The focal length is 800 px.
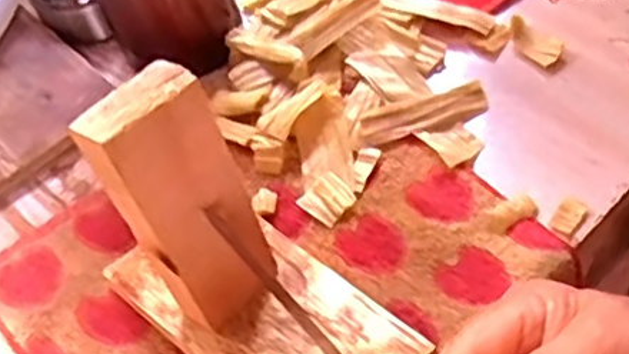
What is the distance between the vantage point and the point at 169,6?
0.47m

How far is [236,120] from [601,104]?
0.20 meters

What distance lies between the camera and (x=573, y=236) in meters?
0.39

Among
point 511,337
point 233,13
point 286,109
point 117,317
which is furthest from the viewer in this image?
point 233,13

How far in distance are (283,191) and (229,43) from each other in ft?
0.36

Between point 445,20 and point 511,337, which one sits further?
point 445,20

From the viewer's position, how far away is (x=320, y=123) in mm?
443

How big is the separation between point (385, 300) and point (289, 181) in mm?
90

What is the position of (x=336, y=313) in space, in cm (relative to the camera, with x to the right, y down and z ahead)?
(1.0, 6.2, 36.5)

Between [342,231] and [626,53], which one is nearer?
[342,231]

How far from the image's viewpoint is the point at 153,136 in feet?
0.98

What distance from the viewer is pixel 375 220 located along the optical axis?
1.357 ft

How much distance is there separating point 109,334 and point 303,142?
0.454ft

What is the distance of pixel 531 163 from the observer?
42.2cm

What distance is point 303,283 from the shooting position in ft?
1.24

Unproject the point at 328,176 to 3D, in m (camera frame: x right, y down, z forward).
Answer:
(0.008, 0.000, 0.428)

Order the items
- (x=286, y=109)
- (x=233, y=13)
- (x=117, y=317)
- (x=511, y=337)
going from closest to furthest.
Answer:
(x=511, y=337) → (x=117, y=317) → (x=286, y=109) → (x=233, y=13)

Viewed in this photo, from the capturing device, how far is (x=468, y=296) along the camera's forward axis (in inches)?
14.88

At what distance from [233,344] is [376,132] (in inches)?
5.67

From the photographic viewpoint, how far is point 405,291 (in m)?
0.39

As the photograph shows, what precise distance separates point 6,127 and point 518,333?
322 millimetres

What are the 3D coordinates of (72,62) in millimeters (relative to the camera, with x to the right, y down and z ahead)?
(-138, -66, 507)

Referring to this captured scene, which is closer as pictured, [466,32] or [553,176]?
[553,176]
